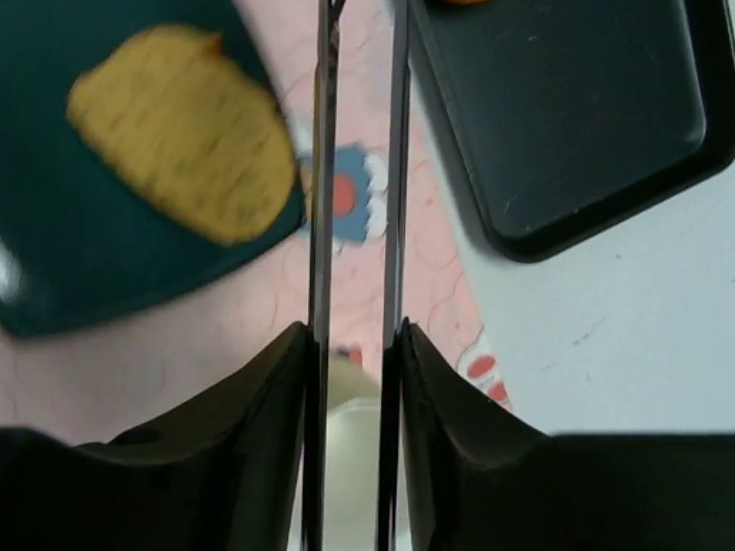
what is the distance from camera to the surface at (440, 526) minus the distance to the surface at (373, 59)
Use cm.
-27.9 cm.

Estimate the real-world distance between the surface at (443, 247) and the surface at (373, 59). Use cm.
12.9 cm.

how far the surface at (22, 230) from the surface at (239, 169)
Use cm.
11.1 cm.

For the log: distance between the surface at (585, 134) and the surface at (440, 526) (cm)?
39.3 cm.

